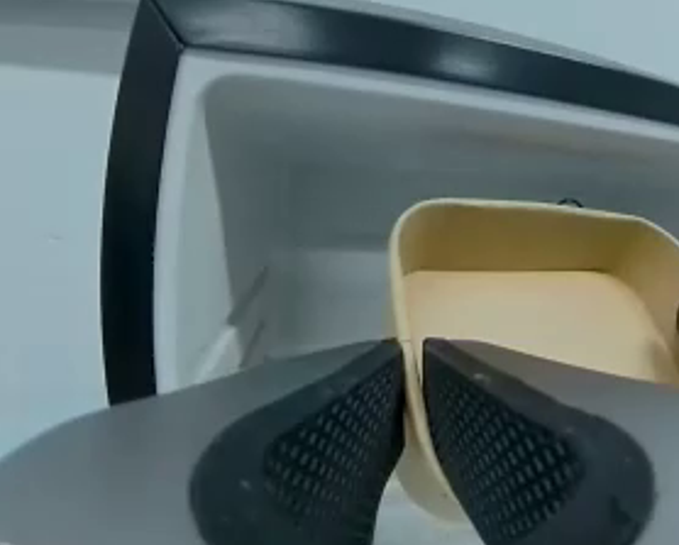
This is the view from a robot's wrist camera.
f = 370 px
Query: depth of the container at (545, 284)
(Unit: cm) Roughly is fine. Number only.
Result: 16
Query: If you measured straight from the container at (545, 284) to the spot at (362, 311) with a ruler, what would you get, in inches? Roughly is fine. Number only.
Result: 8
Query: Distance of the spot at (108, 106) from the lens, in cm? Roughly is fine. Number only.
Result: 64
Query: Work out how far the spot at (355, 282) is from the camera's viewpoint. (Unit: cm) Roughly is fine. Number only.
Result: 35
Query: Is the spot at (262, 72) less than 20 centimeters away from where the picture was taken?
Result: yes
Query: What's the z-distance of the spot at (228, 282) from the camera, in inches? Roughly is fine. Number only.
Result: 8
